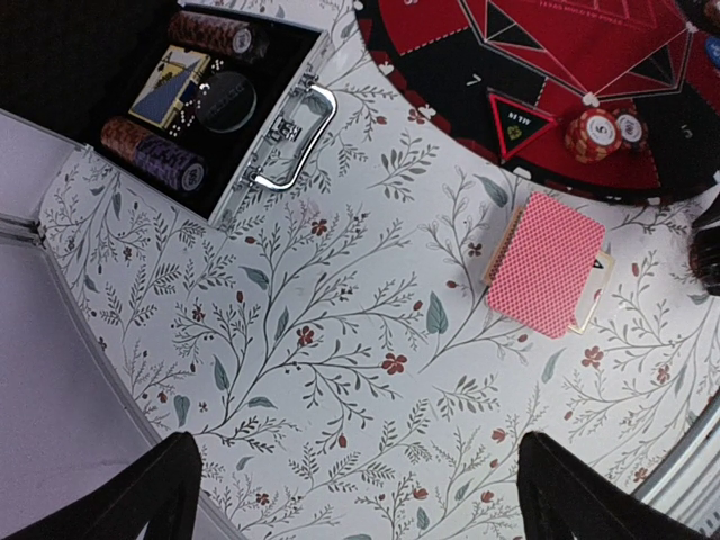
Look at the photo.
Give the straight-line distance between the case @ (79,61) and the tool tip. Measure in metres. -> 0.411 metres
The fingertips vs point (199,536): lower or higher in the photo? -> Higher
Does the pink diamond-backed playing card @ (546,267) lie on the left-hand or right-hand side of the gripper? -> Right
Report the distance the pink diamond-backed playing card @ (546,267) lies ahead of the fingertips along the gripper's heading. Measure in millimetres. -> 159 millimetres
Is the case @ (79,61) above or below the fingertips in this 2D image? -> Above
